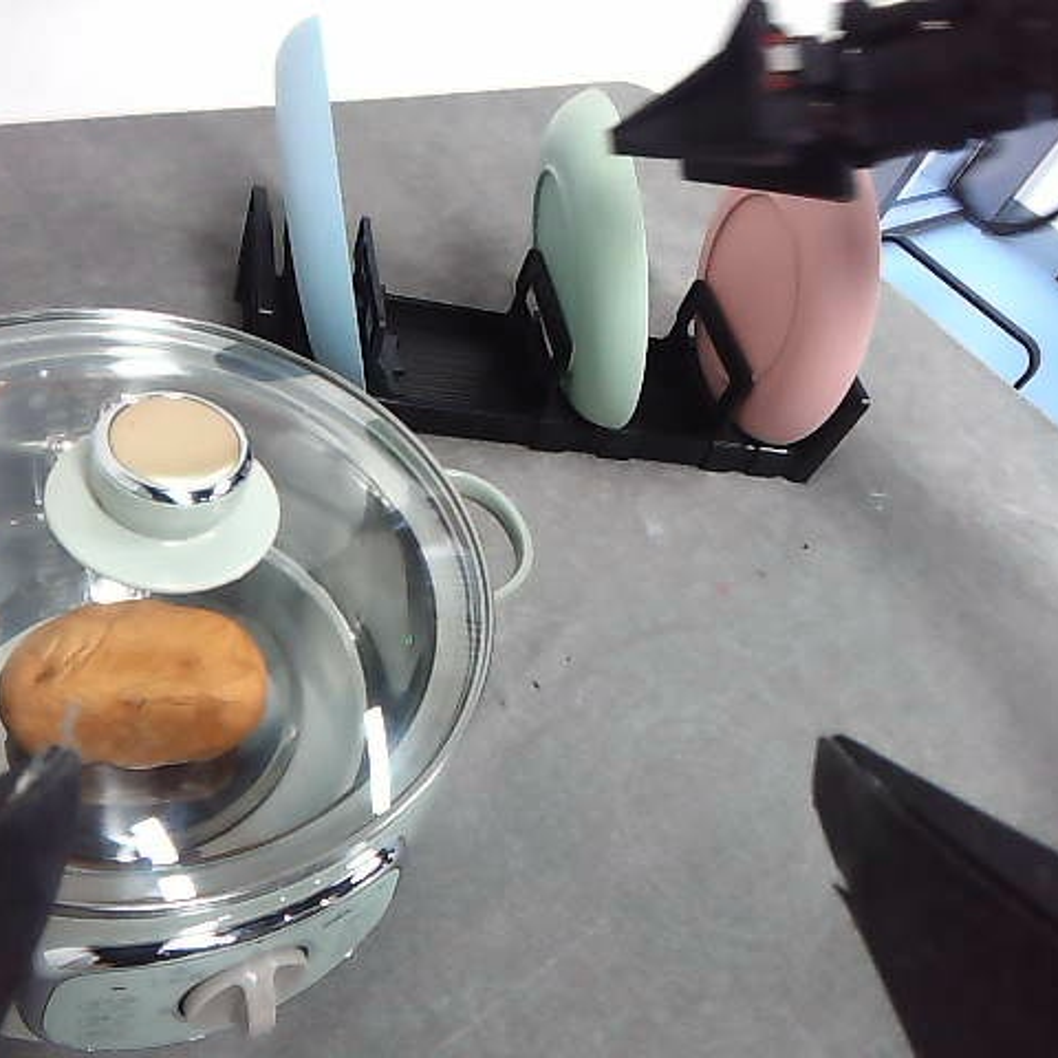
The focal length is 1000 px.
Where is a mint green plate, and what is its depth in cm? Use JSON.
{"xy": [589, 219], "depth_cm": 52.3}
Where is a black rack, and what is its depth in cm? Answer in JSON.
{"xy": [457, 369], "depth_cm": 67.6}
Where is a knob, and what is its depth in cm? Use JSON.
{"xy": [250, 990], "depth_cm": 29.6}
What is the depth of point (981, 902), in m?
0.090
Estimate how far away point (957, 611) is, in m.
0.677
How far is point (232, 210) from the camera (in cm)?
72.8
